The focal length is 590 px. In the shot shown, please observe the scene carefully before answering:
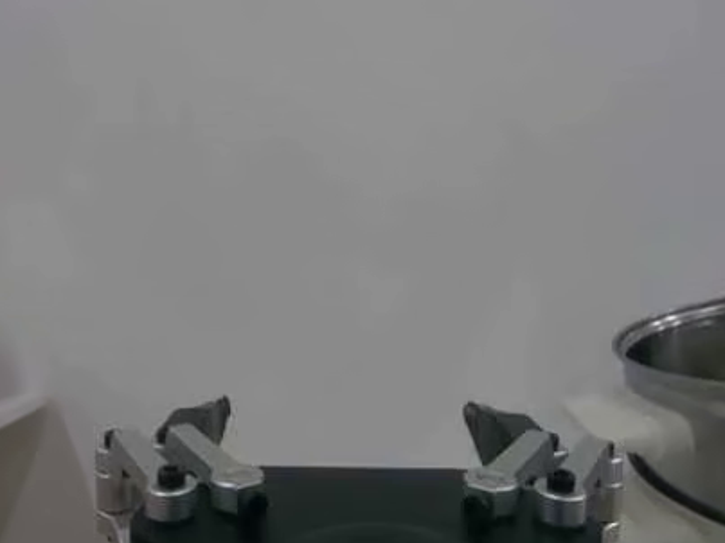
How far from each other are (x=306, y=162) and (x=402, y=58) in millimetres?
158

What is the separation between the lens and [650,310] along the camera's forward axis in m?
0.69

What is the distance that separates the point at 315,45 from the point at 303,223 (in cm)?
20.1

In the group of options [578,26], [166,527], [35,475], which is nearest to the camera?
[166,527]

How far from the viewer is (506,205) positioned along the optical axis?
679mm

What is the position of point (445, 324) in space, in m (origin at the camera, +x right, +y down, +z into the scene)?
(0.095, 0.061, 0.694)

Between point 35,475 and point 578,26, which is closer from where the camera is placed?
point 578,26

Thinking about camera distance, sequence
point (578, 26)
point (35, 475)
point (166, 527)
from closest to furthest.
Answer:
point (166, 527), point (578, 26), point (35, 475)

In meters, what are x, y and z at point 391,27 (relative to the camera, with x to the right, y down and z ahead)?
(0.032, -0.272, 0.661)

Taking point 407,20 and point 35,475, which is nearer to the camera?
point 407,20

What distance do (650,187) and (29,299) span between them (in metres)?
0.74

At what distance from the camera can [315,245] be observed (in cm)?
68.7

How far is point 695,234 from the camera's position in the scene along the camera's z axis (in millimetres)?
677

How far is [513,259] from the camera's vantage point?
0.69 meters

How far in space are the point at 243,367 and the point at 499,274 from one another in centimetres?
31.9

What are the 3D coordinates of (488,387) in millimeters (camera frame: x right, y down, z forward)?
(146, 135, 700)

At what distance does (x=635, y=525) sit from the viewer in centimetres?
34.9

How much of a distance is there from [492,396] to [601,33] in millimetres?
424

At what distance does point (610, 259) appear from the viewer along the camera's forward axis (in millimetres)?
683

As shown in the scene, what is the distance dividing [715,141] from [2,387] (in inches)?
34.82

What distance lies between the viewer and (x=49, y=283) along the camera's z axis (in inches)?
27.41

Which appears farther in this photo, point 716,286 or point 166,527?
point 716,286

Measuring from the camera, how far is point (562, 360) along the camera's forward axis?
696 mm
